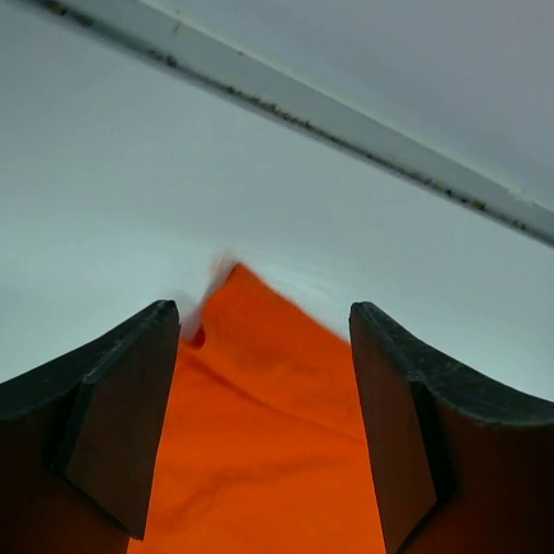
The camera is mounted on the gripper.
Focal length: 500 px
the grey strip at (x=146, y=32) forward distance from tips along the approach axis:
0.207 metres
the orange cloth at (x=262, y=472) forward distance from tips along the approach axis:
0.012 metres
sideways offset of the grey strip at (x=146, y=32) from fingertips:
left 0.074 metres
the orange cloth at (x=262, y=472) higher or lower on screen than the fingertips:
lower
